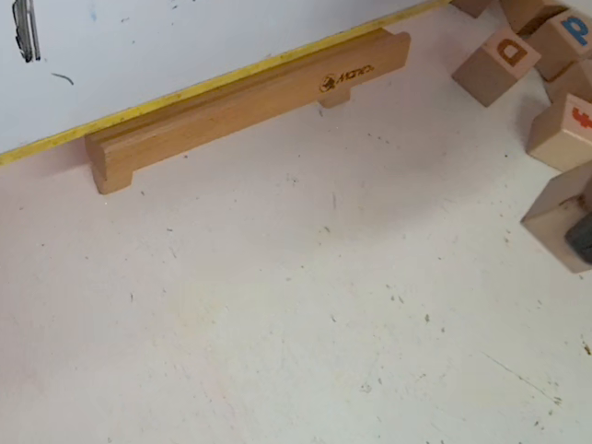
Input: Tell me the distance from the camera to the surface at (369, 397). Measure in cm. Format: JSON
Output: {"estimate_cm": 36.1}
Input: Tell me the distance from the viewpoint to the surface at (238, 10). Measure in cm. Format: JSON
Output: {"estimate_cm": 31.9}
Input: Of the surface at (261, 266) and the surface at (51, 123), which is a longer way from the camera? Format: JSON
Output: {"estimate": "surface at (261, 266)"}
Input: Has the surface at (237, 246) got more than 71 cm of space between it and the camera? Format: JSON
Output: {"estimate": false}
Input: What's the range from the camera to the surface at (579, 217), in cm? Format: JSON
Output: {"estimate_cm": 30.8}
